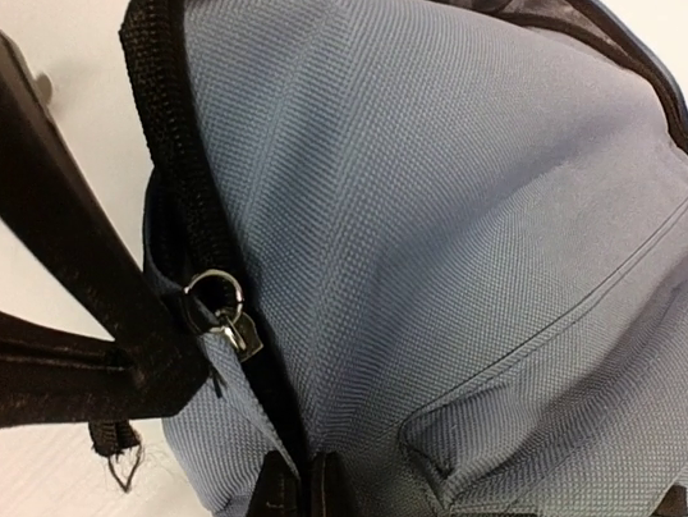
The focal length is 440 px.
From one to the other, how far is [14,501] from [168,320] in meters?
0.18

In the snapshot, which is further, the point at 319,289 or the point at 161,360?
the point at 319,289

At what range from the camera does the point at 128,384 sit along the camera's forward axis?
78mm

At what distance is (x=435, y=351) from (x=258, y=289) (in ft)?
0.20

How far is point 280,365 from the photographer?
104 millimetres

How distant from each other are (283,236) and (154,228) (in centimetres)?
2.9

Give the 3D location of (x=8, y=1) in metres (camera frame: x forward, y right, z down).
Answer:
(0.283, -0.318, -0.244)

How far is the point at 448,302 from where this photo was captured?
0.433ft

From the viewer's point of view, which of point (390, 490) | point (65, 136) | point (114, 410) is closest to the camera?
point (114, 410)

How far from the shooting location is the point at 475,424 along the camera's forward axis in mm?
126

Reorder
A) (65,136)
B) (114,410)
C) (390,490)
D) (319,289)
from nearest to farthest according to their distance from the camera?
(114,410)
(319,289)
(390,490)
(65,136)

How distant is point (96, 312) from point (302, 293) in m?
0.05

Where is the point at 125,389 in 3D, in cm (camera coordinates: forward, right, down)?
(7.8, -4.3, 2.6)

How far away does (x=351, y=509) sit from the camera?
76 mm

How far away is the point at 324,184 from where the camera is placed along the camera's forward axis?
0.10m

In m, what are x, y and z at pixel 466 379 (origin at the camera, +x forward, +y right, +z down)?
(0.132, 0.039, 0.038)

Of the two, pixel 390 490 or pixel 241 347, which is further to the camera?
pixel 390 490

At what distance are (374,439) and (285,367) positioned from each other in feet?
0.14

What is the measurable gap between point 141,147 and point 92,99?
62mm

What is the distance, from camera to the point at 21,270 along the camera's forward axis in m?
0.20

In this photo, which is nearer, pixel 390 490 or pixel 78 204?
pixel 78 204

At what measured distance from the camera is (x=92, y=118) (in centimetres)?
24.5

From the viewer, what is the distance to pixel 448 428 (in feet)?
0.41
